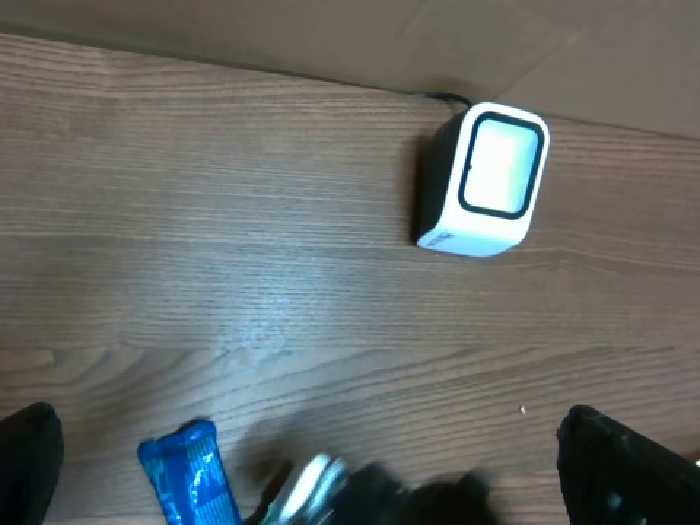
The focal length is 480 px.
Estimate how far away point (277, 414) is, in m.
0.399
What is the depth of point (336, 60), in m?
0.435
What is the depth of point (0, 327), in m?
0.352
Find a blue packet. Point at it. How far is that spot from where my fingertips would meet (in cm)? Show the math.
Where the fingertips would meet: at (300, 431), depth ~ 9.5 cm
Blue packet: at (180, 458), depth ~ 35.7 cm
Forward = object depth - fingertip depth = 35.7 - 9.5 = 26.2 cm
Right of the fingertips ~ -9.4 cm
Down from the fingertips ~ 11.4 cm
Total distance = sqrt(forward**2 + right**2 + down**2) = sqrt(26.2**2 + (-9.4)**2 + 11.4**2) = 30.1 cm
